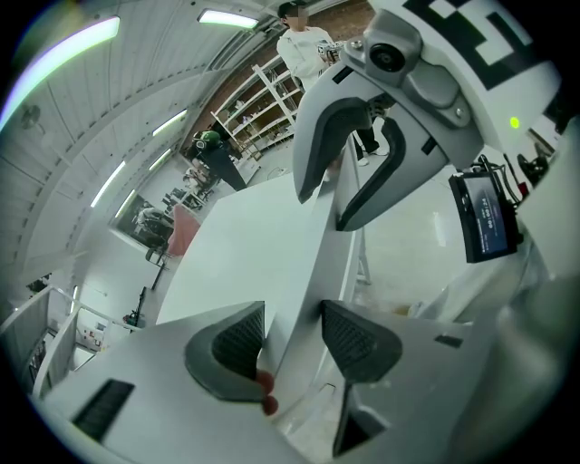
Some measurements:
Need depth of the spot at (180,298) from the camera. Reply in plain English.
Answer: The depth of the spot at (180,298) is 355 millimeters.
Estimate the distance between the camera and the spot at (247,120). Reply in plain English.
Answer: The distance between the lens and the spot at (247,120) is 3120 millimeters.
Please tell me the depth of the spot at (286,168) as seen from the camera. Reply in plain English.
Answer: From the lens, the spot at (286,168) is about 2318 millimeters away.
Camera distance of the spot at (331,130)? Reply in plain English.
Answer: The distance between the lens and the spot at (331,130) is 90 millimeters.
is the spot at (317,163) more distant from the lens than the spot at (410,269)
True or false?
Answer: false
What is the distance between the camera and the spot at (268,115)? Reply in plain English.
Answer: The distance between the lens and the spot at (268,115) is 2994 millimeters.
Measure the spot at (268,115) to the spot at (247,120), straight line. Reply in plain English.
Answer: The actual distance between the spot at (268,115) and the spot at (247,120) is close to 628 millimeters.
